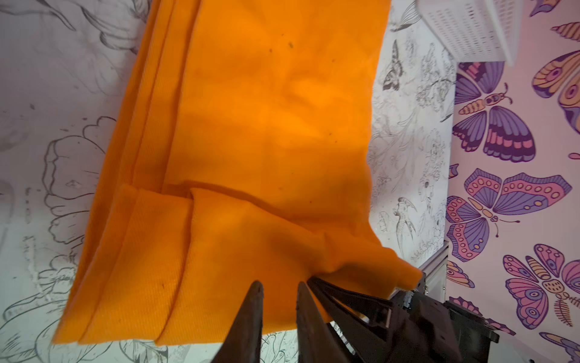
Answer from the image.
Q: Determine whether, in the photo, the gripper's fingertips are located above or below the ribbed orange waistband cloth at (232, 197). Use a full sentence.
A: In the photo, the gripper's fingertips are below the ribbed orange waistband cloth at (232, 197).
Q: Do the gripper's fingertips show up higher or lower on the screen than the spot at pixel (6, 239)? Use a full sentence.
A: In the image, the gripper's fingertips appear lower than the spot at pixel (6, 239).
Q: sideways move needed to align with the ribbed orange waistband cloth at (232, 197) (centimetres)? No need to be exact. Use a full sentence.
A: Measured sideways from the fingers, the position of the ribbed orange waistband cloth at (232, 197) is 4 cm to the left.
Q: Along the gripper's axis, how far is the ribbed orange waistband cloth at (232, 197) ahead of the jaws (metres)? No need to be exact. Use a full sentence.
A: The approach-axis offset between the TCP and the ribbed orange waistband cloth at (232, 197) is 0.07 m.
